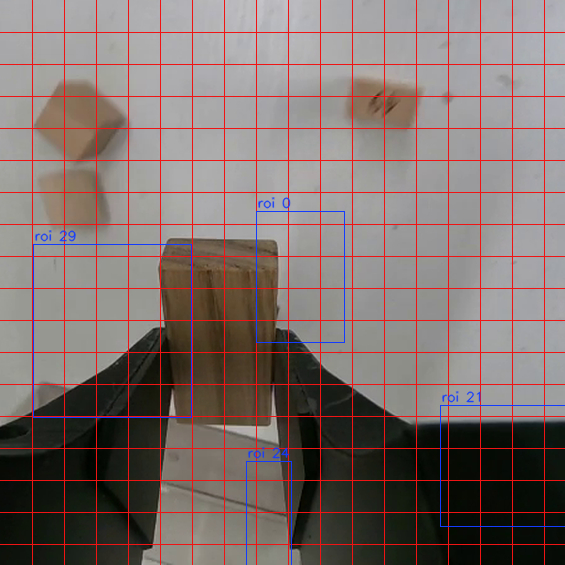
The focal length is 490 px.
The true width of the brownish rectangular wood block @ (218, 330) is 2.9 centimeters.
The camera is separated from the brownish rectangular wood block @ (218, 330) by 13.1 centimeters.
